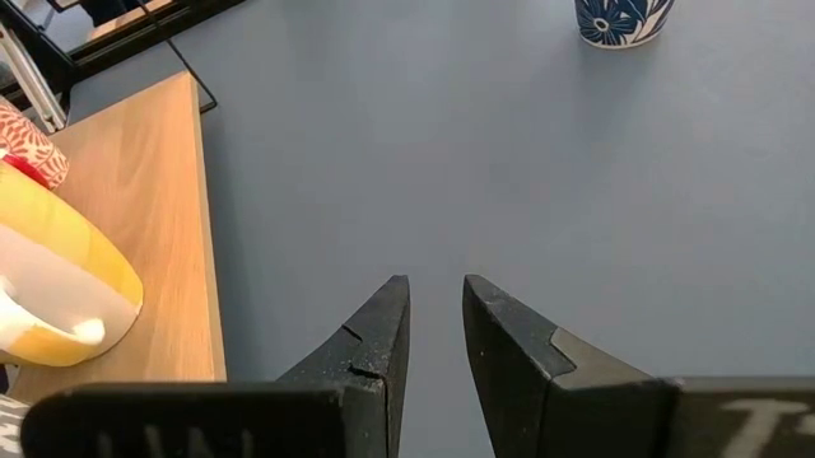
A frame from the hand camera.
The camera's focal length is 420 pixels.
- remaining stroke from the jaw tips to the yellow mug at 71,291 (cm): 9.1
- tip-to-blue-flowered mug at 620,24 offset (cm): right by 15.8 / up by 9.4 / forward by 26.3
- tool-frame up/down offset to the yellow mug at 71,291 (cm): down by 4.9
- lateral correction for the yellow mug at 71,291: left
